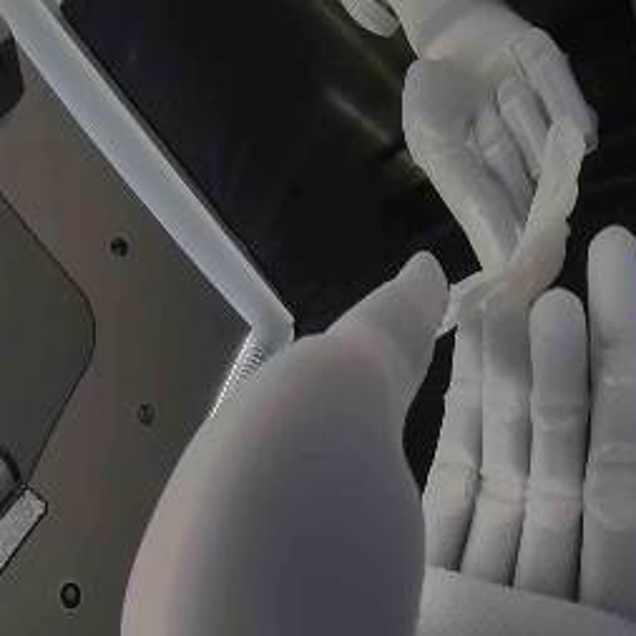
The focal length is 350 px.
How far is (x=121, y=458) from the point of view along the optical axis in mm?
1136

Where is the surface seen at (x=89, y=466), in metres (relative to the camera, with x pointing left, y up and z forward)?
(0.842, -0.374, 1.050)

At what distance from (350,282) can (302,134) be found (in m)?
0.579

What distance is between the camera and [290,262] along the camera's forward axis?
1.673m

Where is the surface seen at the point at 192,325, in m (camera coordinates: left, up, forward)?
(0.546, -0.012, 1.460)

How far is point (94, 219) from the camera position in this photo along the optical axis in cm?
125.0

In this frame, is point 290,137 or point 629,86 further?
point 290,137

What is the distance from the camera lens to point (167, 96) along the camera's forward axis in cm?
137.2

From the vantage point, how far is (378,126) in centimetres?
113.4

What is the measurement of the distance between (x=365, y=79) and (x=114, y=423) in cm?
129.1

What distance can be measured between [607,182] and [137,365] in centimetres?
171.0

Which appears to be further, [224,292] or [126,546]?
[224,292]

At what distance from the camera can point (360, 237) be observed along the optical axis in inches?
56.10

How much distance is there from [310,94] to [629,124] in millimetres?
1058

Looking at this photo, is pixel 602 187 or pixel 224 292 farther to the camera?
pixel 224 292

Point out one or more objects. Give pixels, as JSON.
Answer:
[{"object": "mask", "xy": [514, 260]}]

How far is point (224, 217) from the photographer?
1666 mm

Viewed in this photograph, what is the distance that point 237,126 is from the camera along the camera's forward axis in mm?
1342
